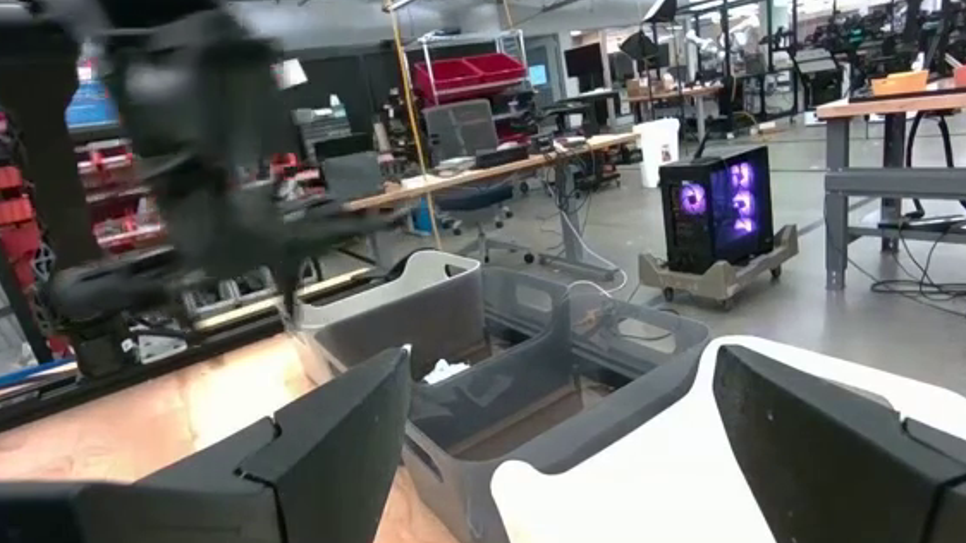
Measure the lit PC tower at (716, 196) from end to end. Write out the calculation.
True size ≈ 43.0 cm
Edge pixels: (712, 156), (723, 260)
Size in pixels = √((723 - 712)² + (260 - 156)²) = 105 px
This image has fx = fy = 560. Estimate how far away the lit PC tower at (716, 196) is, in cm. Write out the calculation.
Depth = focal length × true size / size in pixels = 560 × 43.0 / 105 = 229.3 cm
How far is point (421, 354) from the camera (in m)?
0.553
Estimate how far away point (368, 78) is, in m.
3.754
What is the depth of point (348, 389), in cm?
8.3
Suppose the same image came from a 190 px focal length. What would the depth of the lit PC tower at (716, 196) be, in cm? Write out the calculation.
Depth = focal length × true size / size in pixels = 190 × 43.0 / 105 = 77.8 cm
